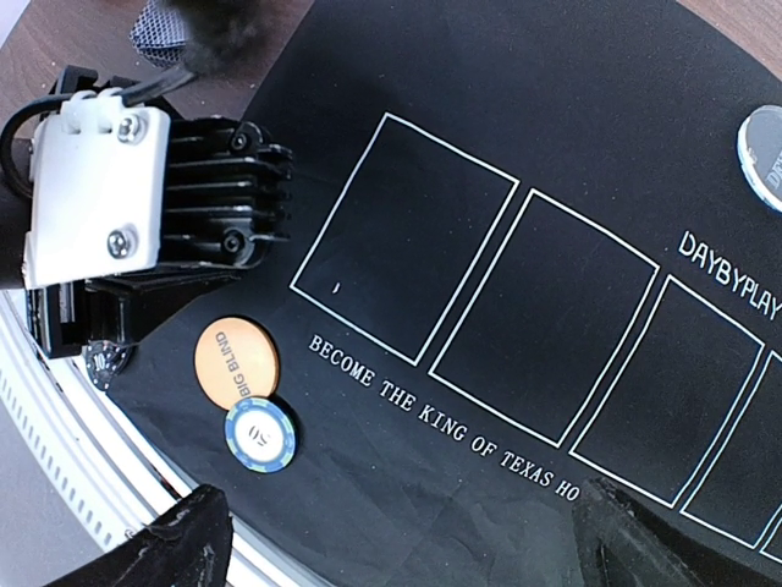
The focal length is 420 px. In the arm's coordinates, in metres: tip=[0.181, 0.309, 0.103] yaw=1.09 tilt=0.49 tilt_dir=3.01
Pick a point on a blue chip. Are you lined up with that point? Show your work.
Blue chip: at (259, 431)
Going straight down, the gripper lands at: (438, 421)
Offset right in the image ≈ -0.087 m
Offset up in the image ≈ -0.008 m
Image right, in the arm's axes = (cos(yaw), sin(yaw)) = (cos(1.09), sin(1.09)) = (0.462, 0.887)
Image up, in the arm's axes = (-sin(yaw), cos(yaw)) = (-0.887, 0.462)
Move = offset right × image right + offset up × image up = -0.087 × (0.462, 0.887) + (-0.008) × (-0.887, 0.462) = (-0.033, -0.081) m
Goal = tip + move = (0.181, 0.309) + (-0.033, -0.081) = (0.148, 0.228) m
Length of the move = √((-0.033)² + (-0.081)²) = 0.087 m
Lined up (within 0.02 m)? 0.087 ≥ 0.02, so no
